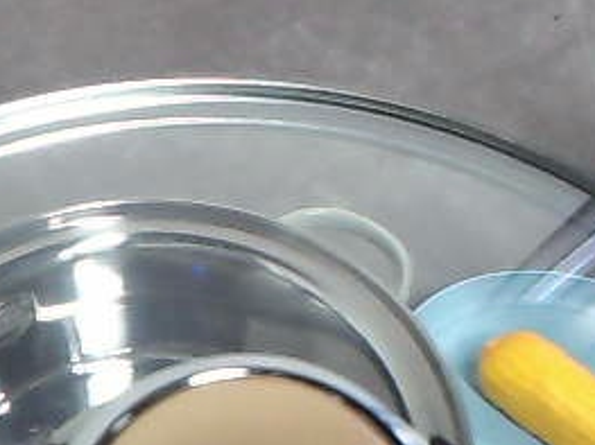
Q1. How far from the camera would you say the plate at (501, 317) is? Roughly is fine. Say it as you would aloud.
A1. Five hundred seventy-four millimetres.

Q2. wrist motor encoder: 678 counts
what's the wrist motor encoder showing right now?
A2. the wrist motor encoder reads 678 counts.

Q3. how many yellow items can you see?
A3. just one

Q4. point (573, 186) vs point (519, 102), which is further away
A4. Point (519, 102).

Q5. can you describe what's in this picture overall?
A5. there's a shiny round metal dish with a tan, metal-rimmed round thing in front of it, next to a light blue dish holding something yellow. they seem to be on or over a clear surface with a curved edge, with a plain grey background behind.

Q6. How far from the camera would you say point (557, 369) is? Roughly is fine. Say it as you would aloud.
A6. Five hundred twenty-one millimetres.

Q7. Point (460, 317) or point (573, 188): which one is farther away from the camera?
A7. Point (460, 317).

